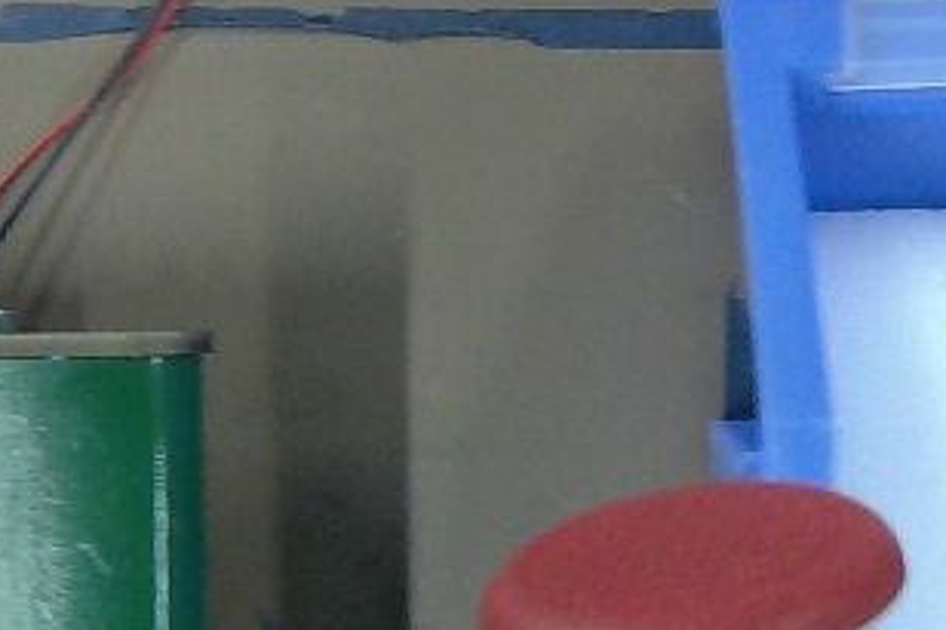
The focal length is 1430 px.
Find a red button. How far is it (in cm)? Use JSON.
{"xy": [689, 606], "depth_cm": 13.1}
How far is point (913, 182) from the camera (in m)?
0.34
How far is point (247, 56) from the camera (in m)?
0.38
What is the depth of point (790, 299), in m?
0.26
